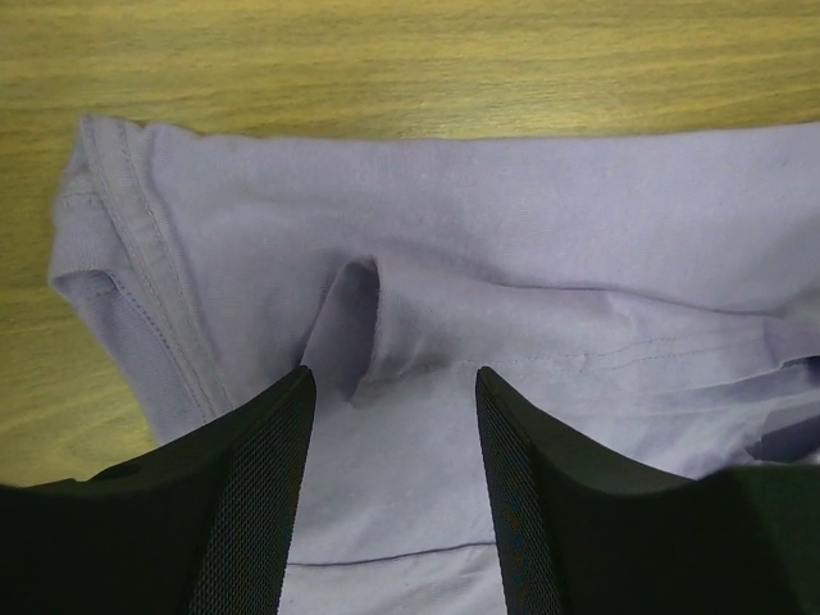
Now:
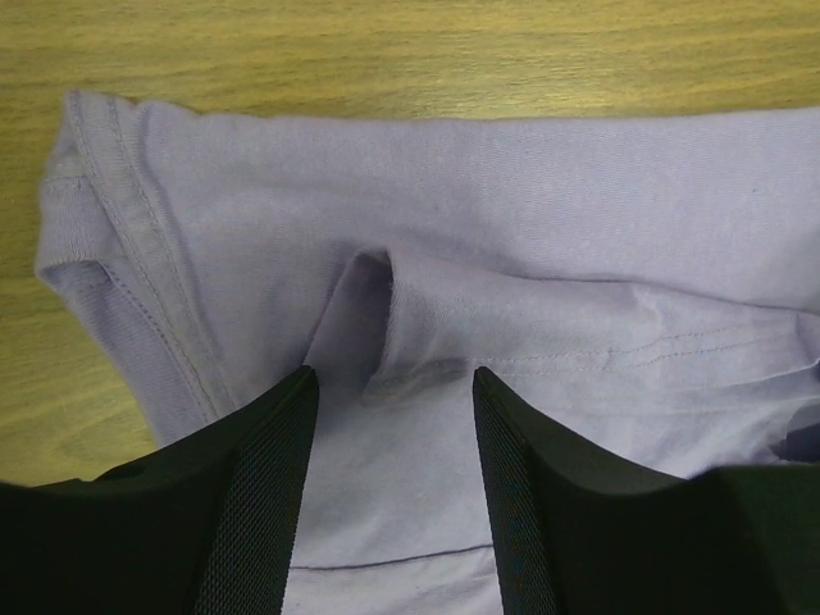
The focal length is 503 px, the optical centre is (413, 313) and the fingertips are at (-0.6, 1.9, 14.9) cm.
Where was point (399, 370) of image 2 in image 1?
[387, 372]
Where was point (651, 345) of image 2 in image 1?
[626, 349]
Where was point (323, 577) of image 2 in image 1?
[315, 573]
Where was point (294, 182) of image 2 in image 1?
[287, 197]
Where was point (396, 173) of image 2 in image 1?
[382, 189]
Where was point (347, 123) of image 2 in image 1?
[338, 143]
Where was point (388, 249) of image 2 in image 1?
[376, 258]
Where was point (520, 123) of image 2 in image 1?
[498, 142]
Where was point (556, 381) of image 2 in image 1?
[536, 382]
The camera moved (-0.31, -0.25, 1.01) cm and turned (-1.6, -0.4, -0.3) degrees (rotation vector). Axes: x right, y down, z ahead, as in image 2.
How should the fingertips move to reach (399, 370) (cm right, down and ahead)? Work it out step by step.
Same point in image 1: (387, 372)
Lens distortion: small
With the camera's turn undone = (387, 372) rotated by (1.6, 0.4, 0.3) degrees = (390, 358)
Shift in y = 358 - 370 = -12 px
Pixels from centre = 358 - 313 = 45 px
Depth = (focal length × move down - pixels from centre × move ahead) / shift = (503 × (-0.25) - 45 × 1.01) / (-12) = (-125.75 - 45.45) / (-12) = -171.2 / (-12) = 14.3 cm
Right of the camera = (x - centre x) × depth / focal length = (399 - 413) × 14.3 / 503 = -0.4 cm
Down from the camera = (y - centre y) × depth / focal length = (370 - 313) × 14.3 / 503 = 1.6 cm
Offset = (right, down, depth) - fingertips = (-0.4, 1.6, 14.3) - (-0.6, 1.9, 14.9) = (0.2, -0.3, -0.6) cm
Between the fingers? yes
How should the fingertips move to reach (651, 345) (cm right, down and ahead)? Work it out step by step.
Same point in image 1: (626, 349)
Lens distortion: small
With the camera's turn undone = (626, 349) rotated by (1.6, 0.4, 0.3) degrees = (630, 336)
Shift in x = 630 - 651 = -21 px
Pixels from centre = 630 - 413 = 217 px
Depth = (focal length × move right - pixels from centre × move ahead) / shift = (503 × (-0.31) - 217 × 1.01) / (-21) = (-155.93 - 219.17) / (-21) = -375.1 / (-21) = 17.9 cm
Right of the camera = (x - centre x) × depth / focal length = (651 - 413) × 17.9 / 503 = 8.5 cm
Down from the camera = (y - centre y) × depth / focal length = (345 - 313) × 17.9 / 503 = 1.1 cm
Offset = (right, down, depth) - fingertips = (8.5, 1.1, 17.9) - (-0.6, 1.9, 14.9) = (9.1, -0.8, 3.0) cm
Between the fingers? no
